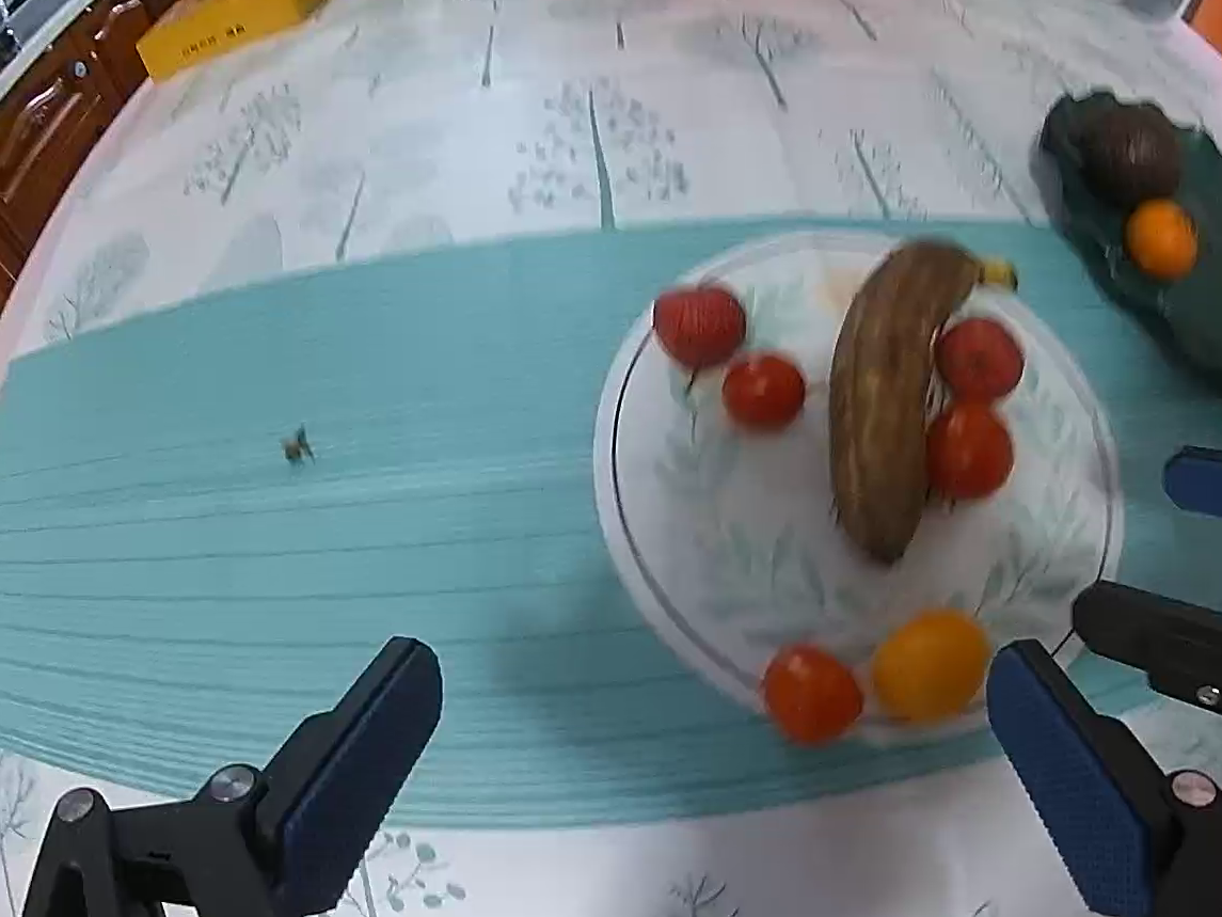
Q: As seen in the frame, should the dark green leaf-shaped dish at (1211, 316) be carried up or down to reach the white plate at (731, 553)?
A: down
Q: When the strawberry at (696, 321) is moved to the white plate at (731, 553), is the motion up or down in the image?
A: down
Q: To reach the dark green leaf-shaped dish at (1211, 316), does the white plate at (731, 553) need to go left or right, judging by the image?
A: right
